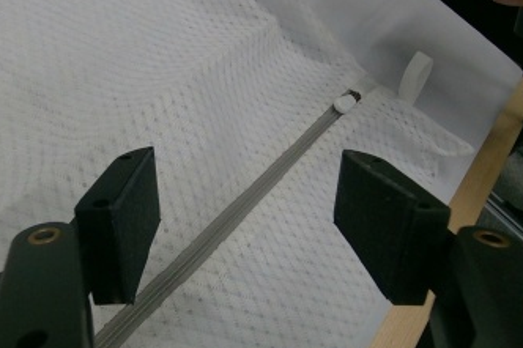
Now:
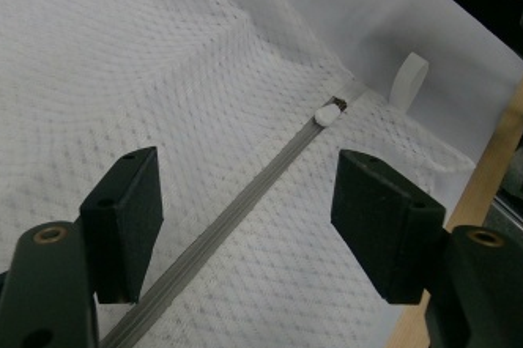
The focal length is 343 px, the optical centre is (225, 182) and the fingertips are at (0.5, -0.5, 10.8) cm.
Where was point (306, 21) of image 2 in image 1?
[326, 25]
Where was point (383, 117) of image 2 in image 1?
[393, 107]
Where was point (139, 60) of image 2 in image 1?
[181, 56]
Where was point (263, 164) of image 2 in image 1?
[288, 145]
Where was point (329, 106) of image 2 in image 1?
[346, 96]
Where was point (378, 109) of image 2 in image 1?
[389, 101]
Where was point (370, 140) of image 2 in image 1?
[382, 126]
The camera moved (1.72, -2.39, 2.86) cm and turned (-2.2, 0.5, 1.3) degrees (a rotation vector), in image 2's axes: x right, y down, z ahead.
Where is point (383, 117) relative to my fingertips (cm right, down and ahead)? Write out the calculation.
Same point in image 1: (393, 107)
Lens distortion: small
With the camera's turn undone = (393, 107) rotated by (2.2, -0.5, -1.3) degrees = (389, 90)
Disparity in y = 90 - 117 = -27 px
Pixels from centre = 90 - 182 = -92 px
Depth = (focal length * move down - pixels from centre * move ahead) / disparity = (343 * (-2.39) - (-92) * 2.86) / (-27) = (-819.77 - (-263.12)) / (-27) = -556.65 / (-27) = 20.6 cm
Right of the camera = (x - centre x) * depth / focal length = (383 - 225) * 20.6 / 343 = 9.5 cm
Down from the camera = (y - centre y) * depth / focal length = (117 - 182) * 20.6 / 343 = -3.9 cm
Offset = (right, down, depth) - fingertips = (9.5, -3.9, 20.6) - (0.5, -0.5, 10.8) = (9.0, -3.4, 9.8) cm
Would the fingertips close on that exact spot? no
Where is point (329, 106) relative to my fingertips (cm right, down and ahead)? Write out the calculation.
Same point in image 1: (346, 96)
Lens distortion: small
With the camera's turn undone = (346, 96) rotated by (2.2, -0.5, -1.3) degrees = (342, 79)
Disparity in y = 79 - 106 = -27 px
Pixels from centre = 79 - 182 = -103 px
Depth = (focal length * move down - pixels from centre * move ahead) / disparity = (343 * (-2.39) - (-103) * 2.86) / (-27) = (-819.77 - (-294.58)) / (-27) = -525.19 / (-27) = 19.5 cm
Right of the camera = (x - centre x) * depth / focal length = (329 - 225) * 19.5 / 343 = 5.9 cm
Down from the camera = (y - centre y) * depth / focal length = (106 - 182) * 19.5 / 343 = -4.3 cm
Offset = (right, down, depth) - fingertips = (5.9, -4.3, 19.5) - (0.5, -0.5, 10.8) = (5.4, -3.8, 8.7) cm
Would the fingertips close on that exact spot? no
